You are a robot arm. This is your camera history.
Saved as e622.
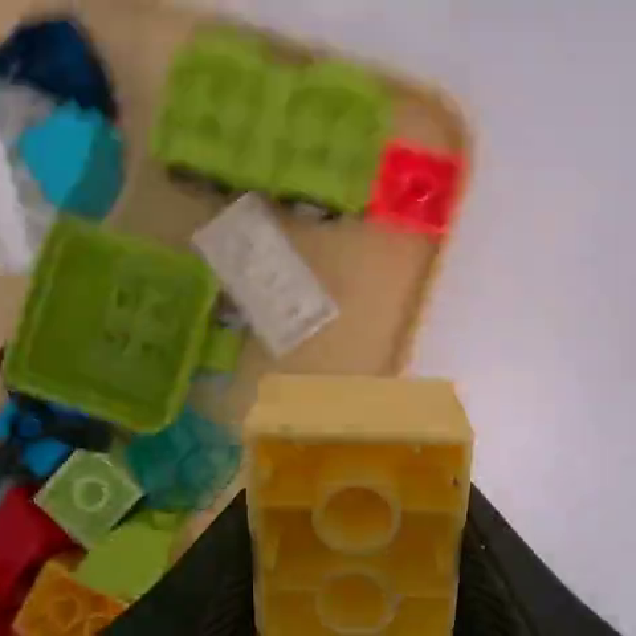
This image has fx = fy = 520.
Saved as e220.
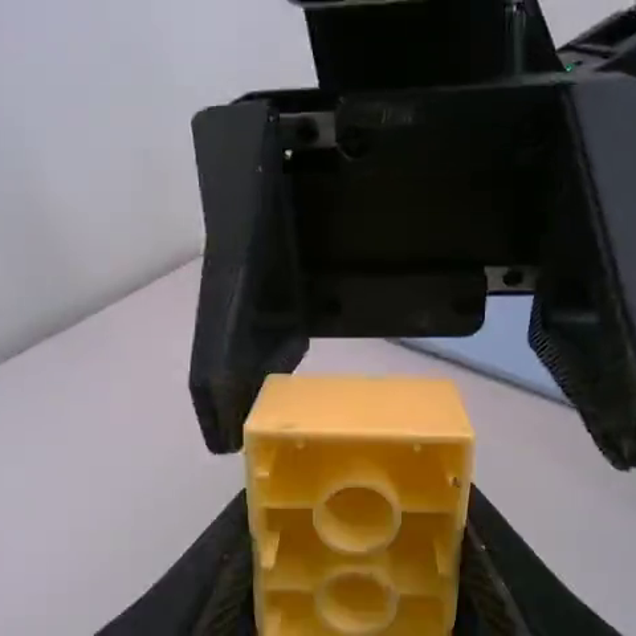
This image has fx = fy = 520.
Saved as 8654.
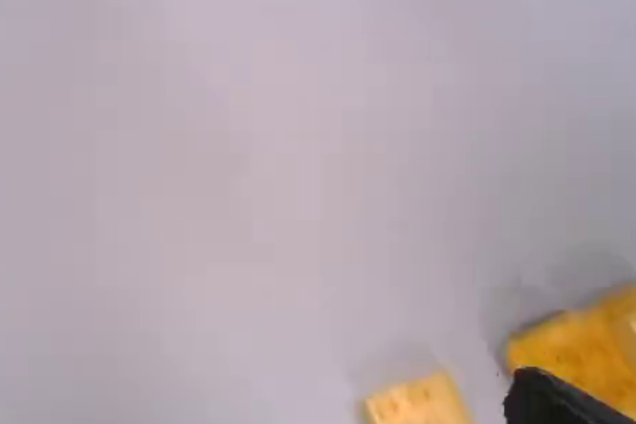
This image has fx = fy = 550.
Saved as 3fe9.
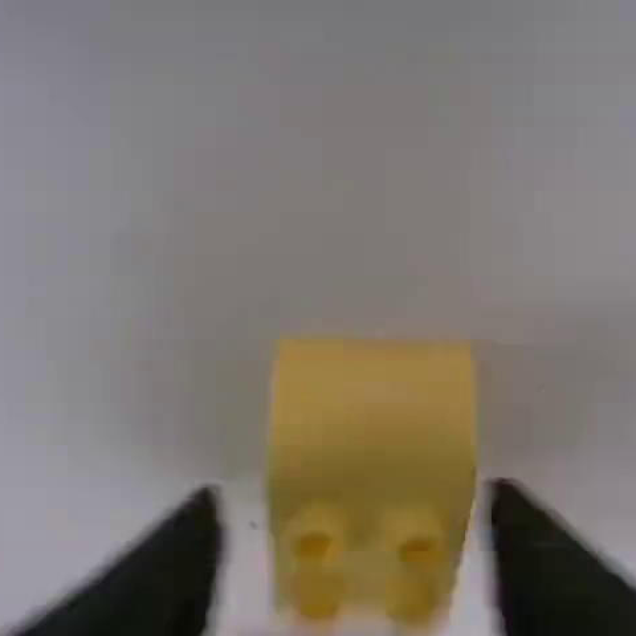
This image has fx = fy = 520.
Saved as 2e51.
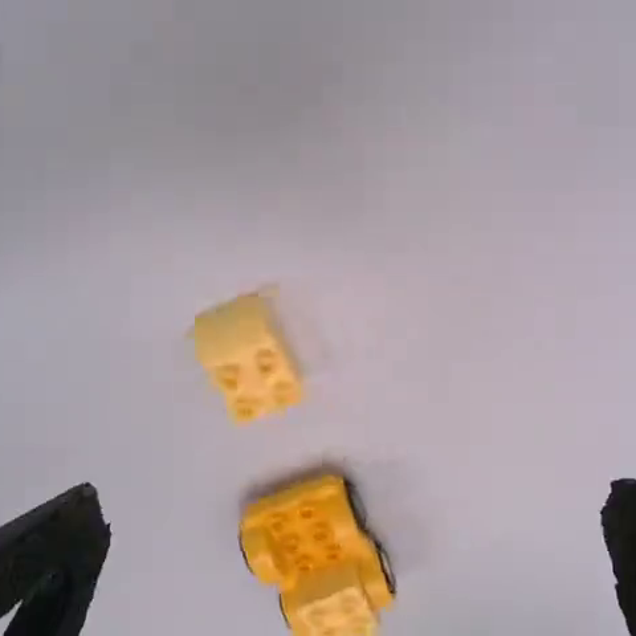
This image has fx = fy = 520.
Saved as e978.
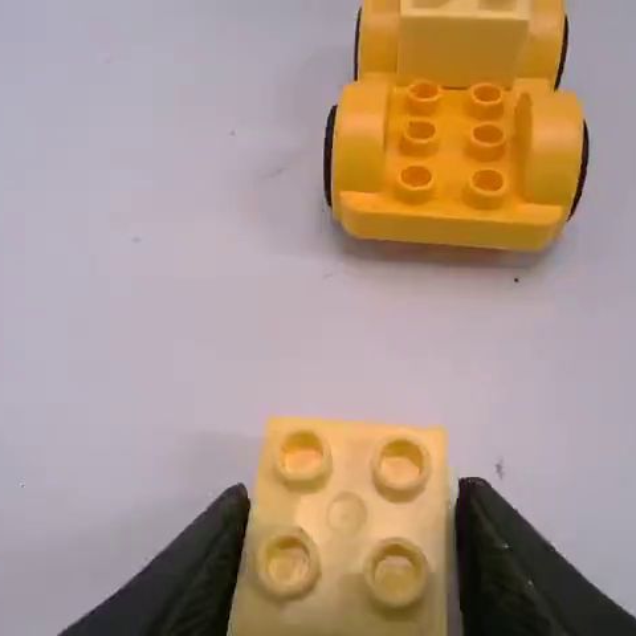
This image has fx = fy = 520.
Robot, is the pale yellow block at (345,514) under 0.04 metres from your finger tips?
yes
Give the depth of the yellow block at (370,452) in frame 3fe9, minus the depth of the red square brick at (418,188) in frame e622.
-0.135 metres
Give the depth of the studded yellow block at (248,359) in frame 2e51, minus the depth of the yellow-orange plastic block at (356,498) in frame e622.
0.131 metres
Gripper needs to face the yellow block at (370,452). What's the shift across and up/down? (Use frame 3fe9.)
right 0.002 metres and up 0.023 metres
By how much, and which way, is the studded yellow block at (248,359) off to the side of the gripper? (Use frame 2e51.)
left 0.043 metres
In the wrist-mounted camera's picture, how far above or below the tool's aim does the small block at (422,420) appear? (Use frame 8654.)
down 0.121 metres
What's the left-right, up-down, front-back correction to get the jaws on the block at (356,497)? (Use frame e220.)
left 0.000 metres, up 0.016 metres and back 0.013 metres
